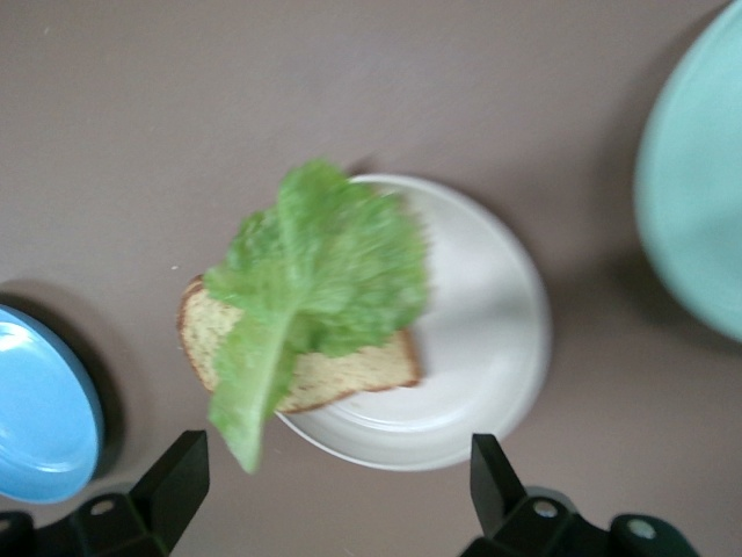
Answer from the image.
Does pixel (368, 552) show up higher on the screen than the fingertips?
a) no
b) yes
a
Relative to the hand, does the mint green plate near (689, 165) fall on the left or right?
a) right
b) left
a
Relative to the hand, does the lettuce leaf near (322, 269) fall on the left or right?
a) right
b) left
b
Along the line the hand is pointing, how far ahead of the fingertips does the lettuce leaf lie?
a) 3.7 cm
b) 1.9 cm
a
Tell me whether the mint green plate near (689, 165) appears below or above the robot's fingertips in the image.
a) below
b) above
b
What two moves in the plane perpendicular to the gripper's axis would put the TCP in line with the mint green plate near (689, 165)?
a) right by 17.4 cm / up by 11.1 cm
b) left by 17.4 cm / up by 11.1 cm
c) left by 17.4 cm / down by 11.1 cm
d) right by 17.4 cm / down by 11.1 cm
a
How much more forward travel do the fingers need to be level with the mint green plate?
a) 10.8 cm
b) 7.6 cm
b
